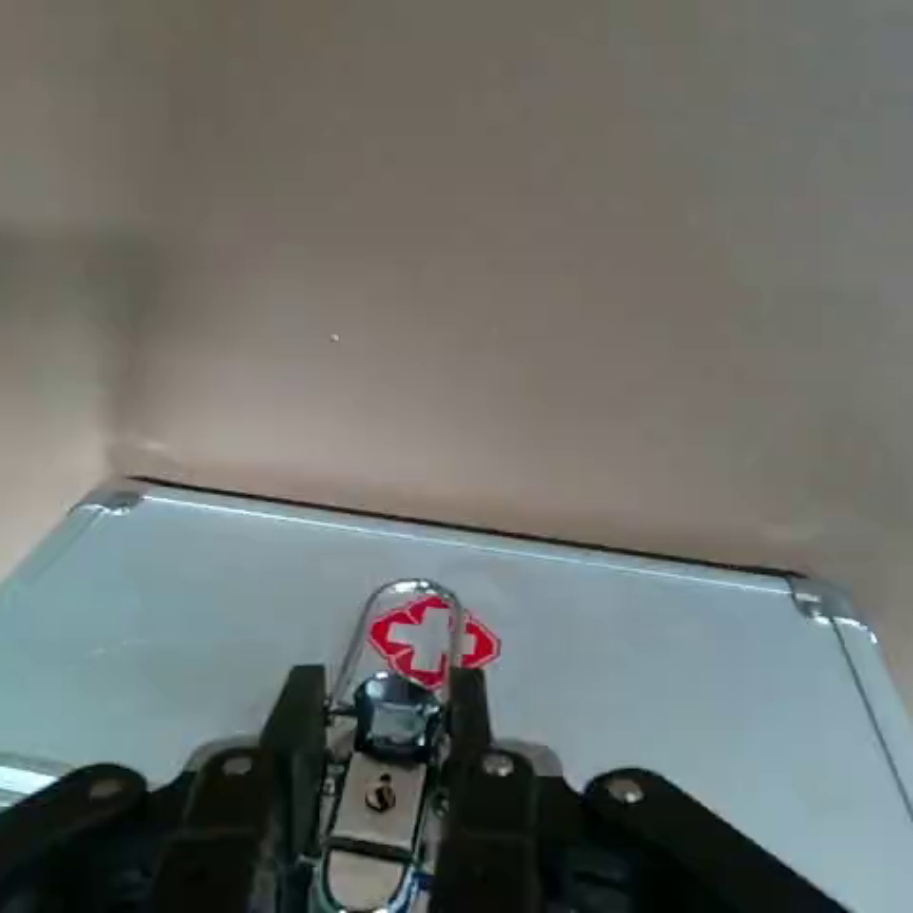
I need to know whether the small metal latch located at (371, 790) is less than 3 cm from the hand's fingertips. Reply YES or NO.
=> YES
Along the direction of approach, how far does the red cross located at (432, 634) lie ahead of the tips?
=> 0.036 m
